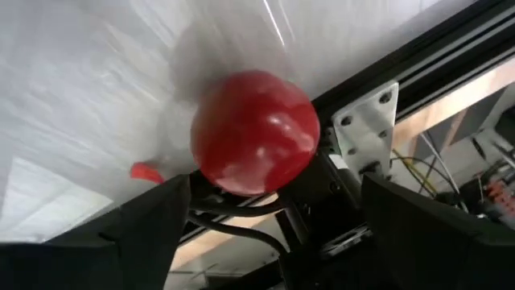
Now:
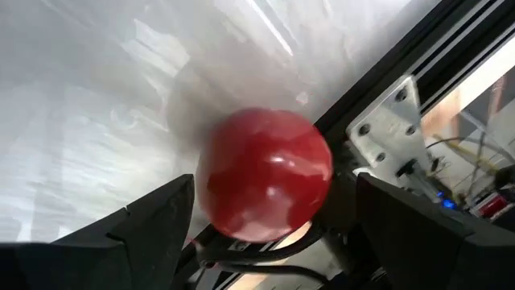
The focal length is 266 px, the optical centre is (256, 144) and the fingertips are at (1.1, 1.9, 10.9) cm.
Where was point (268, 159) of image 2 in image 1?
[267, 119]
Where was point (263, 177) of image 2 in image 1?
[258, 134]
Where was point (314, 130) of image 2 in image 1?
[310, 105]
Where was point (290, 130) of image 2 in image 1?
[291, 98]
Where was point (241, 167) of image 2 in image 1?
[241, 121]
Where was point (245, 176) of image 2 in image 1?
[241, 131]
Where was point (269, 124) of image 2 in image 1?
[274, 87]
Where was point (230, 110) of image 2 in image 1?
[236, 70]
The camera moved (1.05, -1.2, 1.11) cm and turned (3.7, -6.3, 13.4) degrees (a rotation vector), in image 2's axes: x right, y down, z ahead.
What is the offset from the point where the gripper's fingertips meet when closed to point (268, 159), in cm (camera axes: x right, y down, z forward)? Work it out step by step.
Same point in image 1: (267, 119)
Lens distortion: small
Without the rotation = (267, 119) rotated by (-3.7, 6.3, -13.4) degrees = (292, 131)
Disparity in y = 131 - 159 = -28 px
Pixels from centre = 131 - 144 = -13 px
Depth = (focal length * move down - pixels from centre * move ahead) / disparity = (266 * (-1.2) - (-13) * 1.11) / (-28) = (-319.2 - (-14.43)) / (-28) = -304.77 / (-28) = 10.9 cm
Right of the camera = (x - centre x) * depth / focal length = (268 - 256) * 10.9 / 266 = 0.5 cm
Down from the camera = (y - centre y) * depth / focal length = (159 - 144) * 10.9 / 266 = 0.6 cm
From the fingertips = (right, down, depth) - fingertips = (0.5, 0.6, 10.9) - (1.1, 1.9, 10.9) = (-0.6, -1.3, 0.0) cm
Would the fingertips close on that exact spot? maybe
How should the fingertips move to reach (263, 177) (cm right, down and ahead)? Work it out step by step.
Same point in image 1: (258, 134)
Lens distortion: small
Without the rotation = (258, 134) rotated by (-3.7, 6.3, -13.4) degrees = (287, 147)
Disparity in y = 147 - 177 = -30 px
Pixels from centre = 147 - 144 = 3 px
Depth = (focal length * move down - pixels from centre * move ahead) / disparity = (266 * (-1.2) - 3 * 1.11) / (-30) = (-319.2 - 3.33) / (-30) = -322.53 / (-30) = 10.8 cm
Right of the camera = (x - centre x) * depth / focal length = (263 - 256) * 10.8 / 266 = 0.3 cm
Down from the camera = (y - centre y) * depth / focal length = (177 - 144) * 10.8 / 266 = 1.3 cm
From the fingertips = (right, down, depth) - fingertips = (0.3, 1.3, 10.8) - (1.1, 1.9, 10.9) = (-0.8, -0.6, -0.1) cm
Would the fingertips close on that exact spot? yes
